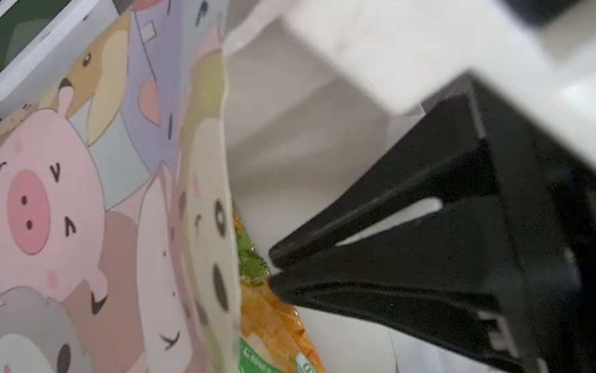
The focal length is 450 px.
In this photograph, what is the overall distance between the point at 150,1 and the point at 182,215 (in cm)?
7.7

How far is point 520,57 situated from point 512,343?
0.09 meters

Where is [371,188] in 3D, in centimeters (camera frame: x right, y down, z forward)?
(2.0, 0.0, 13.8)

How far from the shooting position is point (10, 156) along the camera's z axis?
0.573 ft

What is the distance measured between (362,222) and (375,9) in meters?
0.09

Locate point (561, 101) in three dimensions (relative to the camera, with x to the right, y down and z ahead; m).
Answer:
(0.035, -0.011, 0.069)

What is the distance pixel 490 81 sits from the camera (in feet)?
0.22

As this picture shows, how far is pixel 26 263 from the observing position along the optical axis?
0.16 meters

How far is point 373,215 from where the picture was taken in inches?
5.64

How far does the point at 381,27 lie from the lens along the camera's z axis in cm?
6.2

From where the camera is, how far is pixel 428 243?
113mm

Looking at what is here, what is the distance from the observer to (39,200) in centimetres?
16.0

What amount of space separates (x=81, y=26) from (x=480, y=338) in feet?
1.13

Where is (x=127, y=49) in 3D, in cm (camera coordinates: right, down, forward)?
(-5.8, -4.4, 14.3)

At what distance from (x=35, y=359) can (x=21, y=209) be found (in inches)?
2.20

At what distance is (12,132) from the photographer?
180 mm

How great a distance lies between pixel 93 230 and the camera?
0.14 meters
